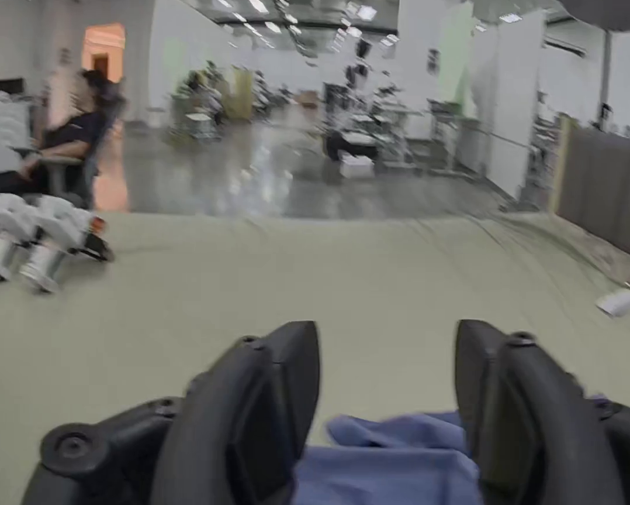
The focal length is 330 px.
What is the true 3D distance from the spot at pixel [183, 185] to the spot at pixel [255, 192]? Roughly is fine. Answer in a sentence. -> A straight line from the spot at pixel [183, 185] to the spot at pixel [255, 192] would be 0.8 m long.
I'd like the distance from the camera to the spot at pixel [564, 313]. Roughly is fine. Answer in a sentence. -> The z-distance from the camera to the spot at pixel [564, 313] is 0.5 m.
Depth comparison between the spot at pixel [364, 72] and the spot at pixel [255, 192]: which is farther? Answer in a sentence. -> In terms of distance to the camera, between the spot at pixel [364, 72] and the spot at pixel [255, 192] the larger belongs to the spot at pixel [364, 72].
